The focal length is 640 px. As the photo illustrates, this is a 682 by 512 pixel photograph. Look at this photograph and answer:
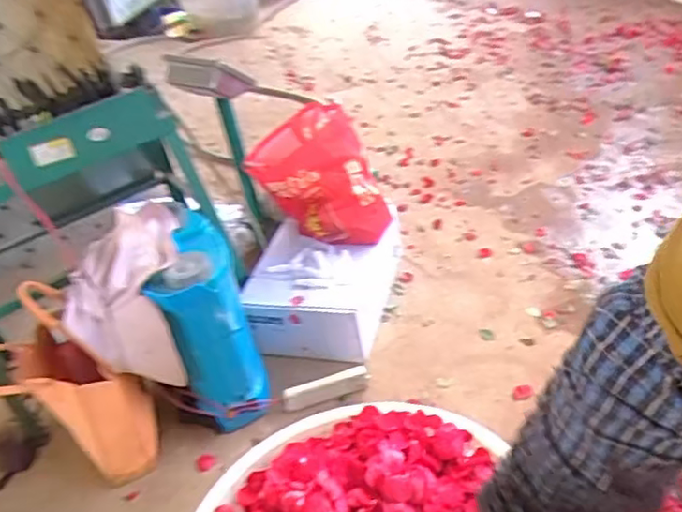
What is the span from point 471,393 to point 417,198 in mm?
945

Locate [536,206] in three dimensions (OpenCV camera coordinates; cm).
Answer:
(68.3, -17.2, 220.8)

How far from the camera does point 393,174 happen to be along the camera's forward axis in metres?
2.502

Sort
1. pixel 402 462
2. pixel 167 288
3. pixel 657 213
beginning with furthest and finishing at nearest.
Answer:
pixel 657 213 → pixel 167 288 → pixel 402 462

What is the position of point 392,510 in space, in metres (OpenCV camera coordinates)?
(0.075, 0.365, 0.910)

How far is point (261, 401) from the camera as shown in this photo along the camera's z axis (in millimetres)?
1577

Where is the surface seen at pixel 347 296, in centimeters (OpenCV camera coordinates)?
(1.7, 10.8, 169.0)

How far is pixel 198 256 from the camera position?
1.374m

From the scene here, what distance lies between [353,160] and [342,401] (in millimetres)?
642

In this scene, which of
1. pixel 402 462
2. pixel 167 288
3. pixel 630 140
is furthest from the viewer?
pixel 630 140

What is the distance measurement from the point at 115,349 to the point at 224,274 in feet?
0.913

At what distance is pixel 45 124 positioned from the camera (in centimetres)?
143.8

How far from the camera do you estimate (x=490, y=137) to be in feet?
9.037

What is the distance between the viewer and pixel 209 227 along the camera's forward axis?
153.2 cm

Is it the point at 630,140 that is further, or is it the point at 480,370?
the point at 630,140

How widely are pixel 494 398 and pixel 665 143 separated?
1488 millimetres

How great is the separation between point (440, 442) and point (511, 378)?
662mm

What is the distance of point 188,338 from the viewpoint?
144.8 cm

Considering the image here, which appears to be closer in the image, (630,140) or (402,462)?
(402,462)

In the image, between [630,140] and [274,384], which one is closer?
[274,384]

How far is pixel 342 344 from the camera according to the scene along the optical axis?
167.7cm

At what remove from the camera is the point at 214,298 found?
4.398 feet

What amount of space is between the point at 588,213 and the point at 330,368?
109.3cm
